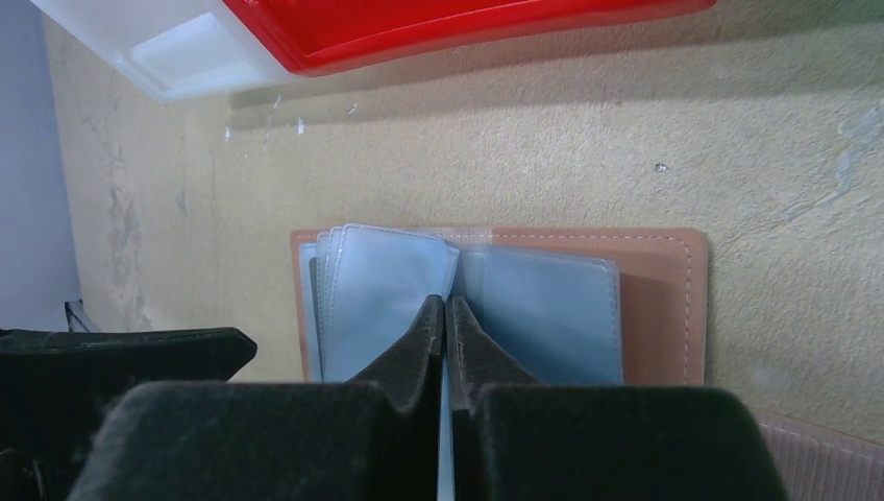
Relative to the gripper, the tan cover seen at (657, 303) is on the right.
